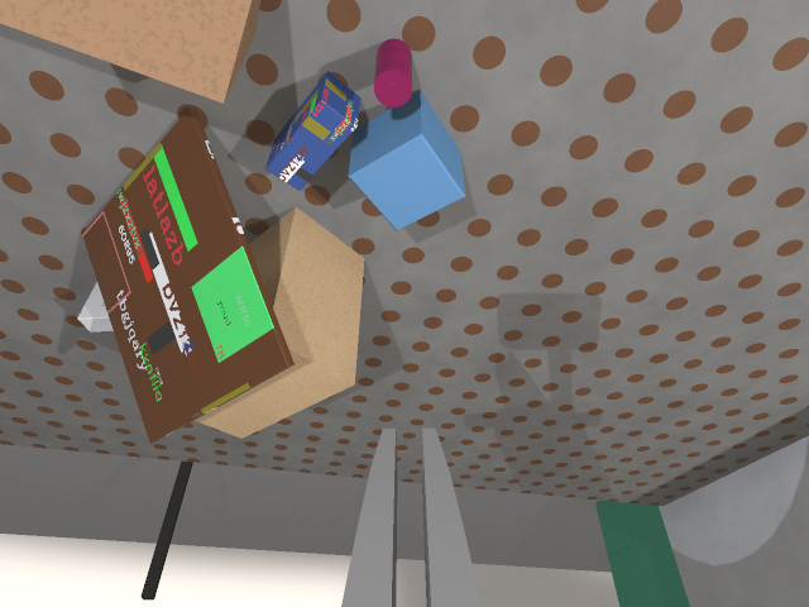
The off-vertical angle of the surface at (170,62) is 42 deg.
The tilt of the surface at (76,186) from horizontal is 0 deg.
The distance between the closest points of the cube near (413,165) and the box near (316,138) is 1.1 centimetres.
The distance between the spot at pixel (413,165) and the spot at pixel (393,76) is 4.8 centimetres.
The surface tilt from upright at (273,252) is 0 deg.
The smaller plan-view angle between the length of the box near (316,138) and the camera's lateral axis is 48 deg.
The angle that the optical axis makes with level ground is 40 deg.
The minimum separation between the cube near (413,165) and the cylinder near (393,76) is 1.4 centimetres.
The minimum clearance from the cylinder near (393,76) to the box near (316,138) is 2.2 centimetres.
